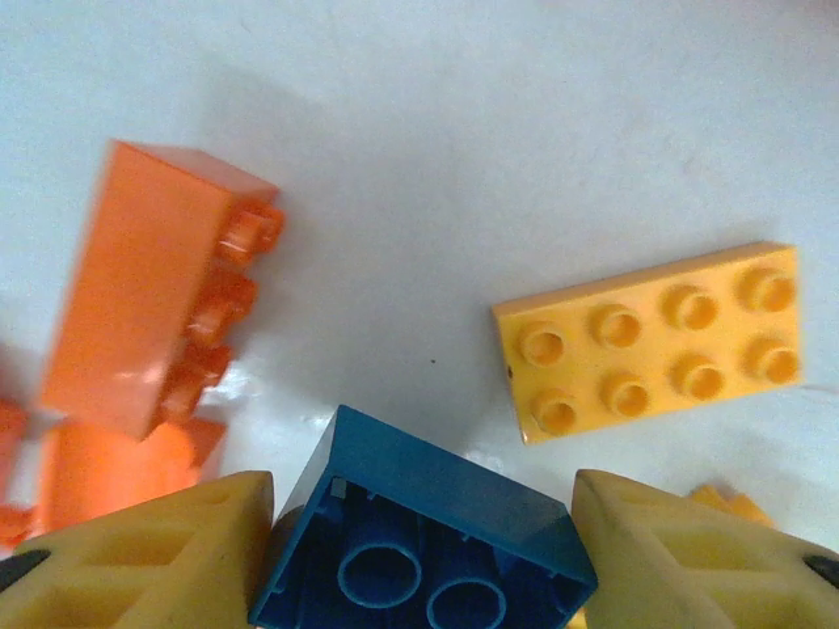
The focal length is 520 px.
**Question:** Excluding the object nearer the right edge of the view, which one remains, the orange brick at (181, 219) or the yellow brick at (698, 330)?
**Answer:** The orange brick.

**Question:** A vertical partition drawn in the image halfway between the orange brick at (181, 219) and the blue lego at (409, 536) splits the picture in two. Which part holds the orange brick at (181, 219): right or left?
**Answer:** Left.

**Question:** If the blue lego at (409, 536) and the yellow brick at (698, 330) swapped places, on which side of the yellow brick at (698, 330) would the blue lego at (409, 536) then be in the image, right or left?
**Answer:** Right.

